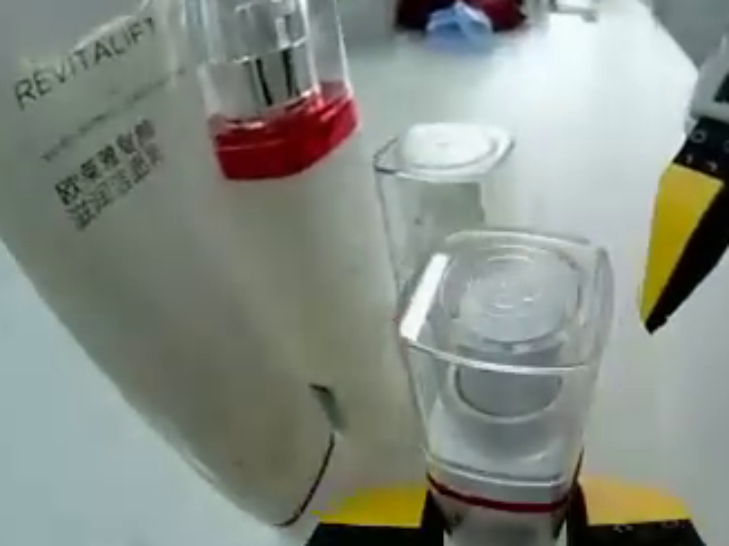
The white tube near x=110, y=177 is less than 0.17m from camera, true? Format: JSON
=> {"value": true}
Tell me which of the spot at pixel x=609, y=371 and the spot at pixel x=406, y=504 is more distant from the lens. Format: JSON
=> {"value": "spot at pixel x=609, y=371"}
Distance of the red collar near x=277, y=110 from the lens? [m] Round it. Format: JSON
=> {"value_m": 0.11}
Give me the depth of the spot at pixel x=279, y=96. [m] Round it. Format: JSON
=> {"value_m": 0.11}
